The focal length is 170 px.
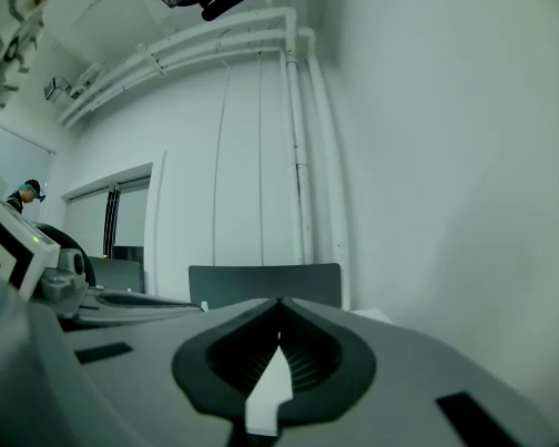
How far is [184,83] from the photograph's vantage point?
121.0cm

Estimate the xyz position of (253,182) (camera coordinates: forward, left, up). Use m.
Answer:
(0.988, 0.157, 0.246)

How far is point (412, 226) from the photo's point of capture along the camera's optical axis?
0.581 metres

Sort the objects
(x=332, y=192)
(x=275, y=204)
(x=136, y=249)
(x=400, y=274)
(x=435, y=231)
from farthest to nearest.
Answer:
1. (x=136, y=249)
2. (x=275, y=204)
3. (x=332, y=192)
4. (x=400, y=274)
5. (x=435, y=231)

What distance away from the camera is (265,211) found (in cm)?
95.9

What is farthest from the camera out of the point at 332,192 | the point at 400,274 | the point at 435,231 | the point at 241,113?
the point at 241,113

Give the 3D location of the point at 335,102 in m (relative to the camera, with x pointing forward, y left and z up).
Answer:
(1.016, -0.401, 0.873)

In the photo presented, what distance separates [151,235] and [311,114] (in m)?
1.372

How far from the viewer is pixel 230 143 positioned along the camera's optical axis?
104.3cm

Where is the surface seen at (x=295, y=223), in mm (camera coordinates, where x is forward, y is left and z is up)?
(851, -82, 0)

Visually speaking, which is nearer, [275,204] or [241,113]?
[275,204]

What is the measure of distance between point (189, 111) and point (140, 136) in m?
0.539

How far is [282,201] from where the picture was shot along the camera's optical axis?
0.953m

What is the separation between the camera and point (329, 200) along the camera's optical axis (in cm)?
86.9

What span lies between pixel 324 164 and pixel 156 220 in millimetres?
1175

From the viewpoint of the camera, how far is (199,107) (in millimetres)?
1130

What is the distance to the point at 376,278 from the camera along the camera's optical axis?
2.739ft

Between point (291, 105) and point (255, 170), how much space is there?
51.0 cm

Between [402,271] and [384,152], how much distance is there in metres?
0.590

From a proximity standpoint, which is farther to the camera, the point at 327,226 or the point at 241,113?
the point at 241,113

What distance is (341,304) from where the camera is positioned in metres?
0.733

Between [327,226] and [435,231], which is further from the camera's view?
[327,226]

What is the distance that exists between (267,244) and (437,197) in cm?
80.4
